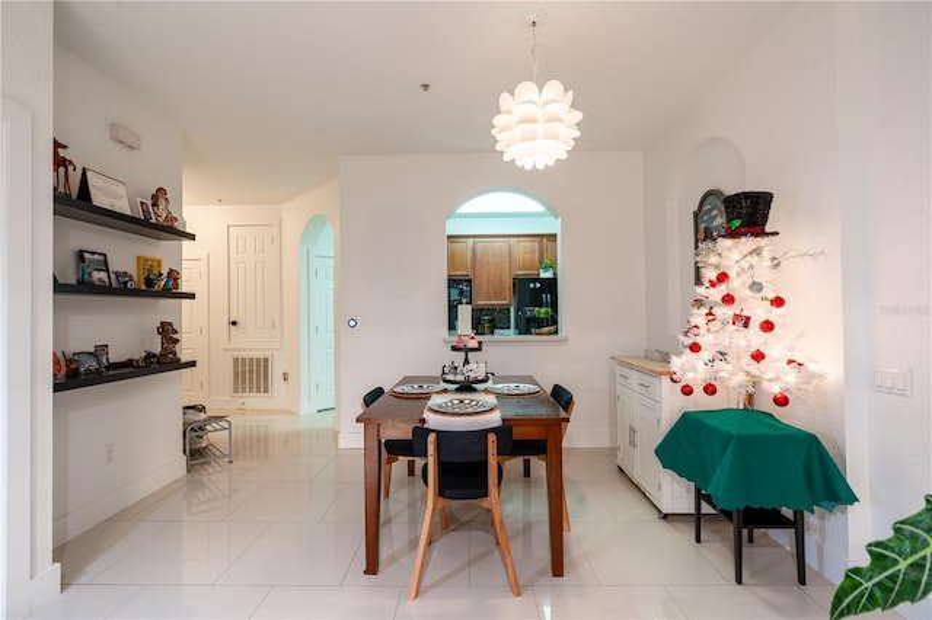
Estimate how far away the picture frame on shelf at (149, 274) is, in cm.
326.6
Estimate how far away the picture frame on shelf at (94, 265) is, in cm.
279.1
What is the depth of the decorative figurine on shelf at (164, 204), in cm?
333.2
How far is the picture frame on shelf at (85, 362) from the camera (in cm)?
271.5
